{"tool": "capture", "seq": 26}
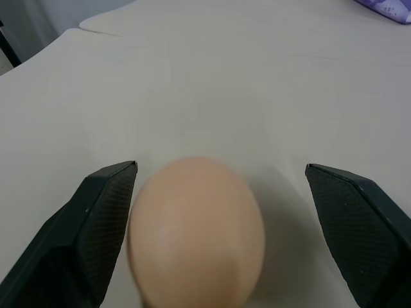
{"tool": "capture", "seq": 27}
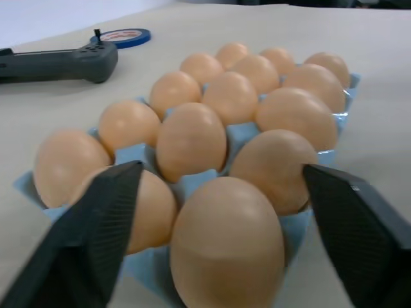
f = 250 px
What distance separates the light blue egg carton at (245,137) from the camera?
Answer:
about 14.5 centimeters
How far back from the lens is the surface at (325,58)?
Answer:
about 21.9 centimeters
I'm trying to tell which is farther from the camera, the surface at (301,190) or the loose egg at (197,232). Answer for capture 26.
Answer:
the surface at (301,190)
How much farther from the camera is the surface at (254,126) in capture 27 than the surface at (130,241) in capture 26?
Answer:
7.7 centimeters
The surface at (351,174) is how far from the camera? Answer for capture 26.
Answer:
about 8.2 centimeters
